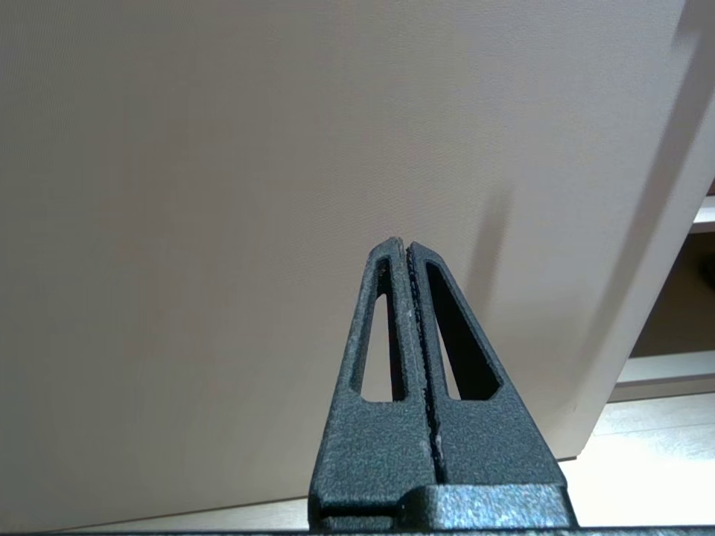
Q1. Range to the pale door seen at (219, 187)? Use millimetres. Digits only.
A1. 428

Q2. Pixel (683, 264) is how far from the camera? Use millimetres. Digits only.
A2. 1070

Q3. Now determine: pixel (624, 94) or pixel (13, 33), which is farther from the camera?
A3. pixel (624, 94)

